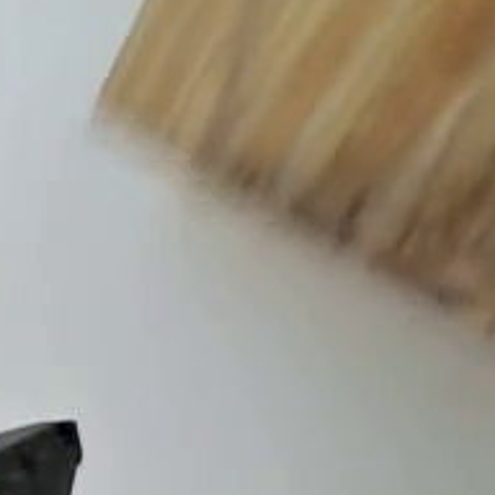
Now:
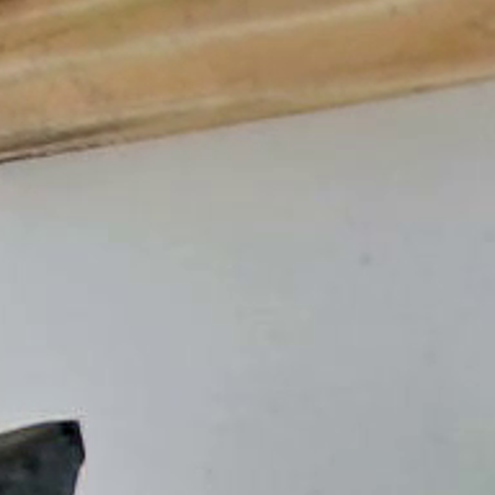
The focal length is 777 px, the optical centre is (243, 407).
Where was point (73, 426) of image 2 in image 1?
on the gripper
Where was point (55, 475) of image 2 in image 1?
on the gripper
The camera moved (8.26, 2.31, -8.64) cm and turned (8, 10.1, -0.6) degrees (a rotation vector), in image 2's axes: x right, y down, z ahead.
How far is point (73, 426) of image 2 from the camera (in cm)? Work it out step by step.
Same point in image 1: it moves with the camera, so can't triangulate
Depth ≈ 9.6 cm
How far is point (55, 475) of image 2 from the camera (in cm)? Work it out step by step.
Same point in image 1: it moves with the camera, so can't triangulate
Depth ≈ 9.2 cm
